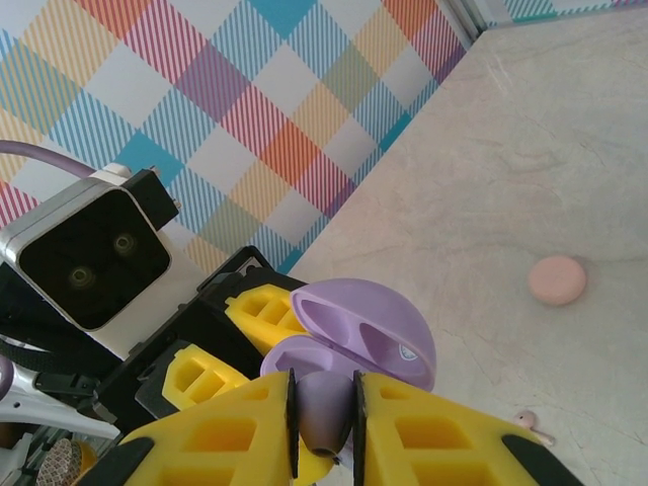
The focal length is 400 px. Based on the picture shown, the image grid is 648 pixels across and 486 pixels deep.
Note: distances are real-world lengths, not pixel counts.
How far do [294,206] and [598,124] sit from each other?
1.589 ft

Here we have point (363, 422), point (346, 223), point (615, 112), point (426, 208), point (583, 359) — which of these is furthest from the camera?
point (346, 223)

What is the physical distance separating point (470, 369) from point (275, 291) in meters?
0.318

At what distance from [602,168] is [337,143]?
442 millimetres

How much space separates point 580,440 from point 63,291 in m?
0.365

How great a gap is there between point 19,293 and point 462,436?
215 millimetres

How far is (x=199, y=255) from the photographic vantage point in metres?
0.716

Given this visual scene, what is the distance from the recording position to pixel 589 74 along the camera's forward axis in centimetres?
50.0

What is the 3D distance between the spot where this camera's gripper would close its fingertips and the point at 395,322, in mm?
24

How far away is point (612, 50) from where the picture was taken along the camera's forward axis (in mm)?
496

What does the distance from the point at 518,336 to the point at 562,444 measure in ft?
0.325

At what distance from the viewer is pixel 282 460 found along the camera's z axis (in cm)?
6.5

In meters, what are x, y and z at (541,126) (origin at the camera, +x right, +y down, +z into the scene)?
(0.285, -0.152, 0.507)

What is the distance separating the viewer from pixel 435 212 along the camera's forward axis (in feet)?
1.822

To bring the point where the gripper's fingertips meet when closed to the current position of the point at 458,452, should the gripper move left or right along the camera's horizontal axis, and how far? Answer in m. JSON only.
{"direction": "right", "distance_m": 0.019}

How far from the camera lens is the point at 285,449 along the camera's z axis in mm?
65

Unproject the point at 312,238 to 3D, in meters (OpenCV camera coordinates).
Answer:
(-0.014, -0.012, 0.802)

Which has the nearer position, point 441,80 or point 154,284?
point 154,284

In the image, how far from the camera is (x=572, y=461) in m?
0.303

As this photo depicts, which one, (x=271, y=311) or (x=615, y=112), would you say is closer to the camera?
(x=271, y=311)

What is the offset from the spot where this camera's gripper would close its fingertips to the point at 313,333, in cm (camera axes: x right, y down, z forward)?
(-0.3, -0.8, 2.7)

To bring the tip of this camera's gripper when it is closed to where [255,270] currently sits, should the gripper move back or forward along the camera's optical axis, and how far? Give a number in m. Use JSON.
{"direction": "forward", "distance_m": 0.075}

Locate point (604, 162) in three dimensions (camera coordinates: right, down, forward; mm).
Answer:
(304, -87, 419)

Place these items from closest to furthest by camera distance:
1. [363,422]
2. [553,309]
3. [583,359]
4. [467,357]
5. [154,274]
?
1. [363,422]
2. [154,274]
3. [583,359]
4. [553,309]
5. [467,357]

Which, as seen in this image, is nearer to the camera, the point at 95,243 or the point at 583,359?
the point at 95,243

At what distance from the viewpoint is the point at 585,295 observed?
0.361 metres

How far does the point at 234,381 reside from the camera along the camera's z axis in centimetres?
12.5
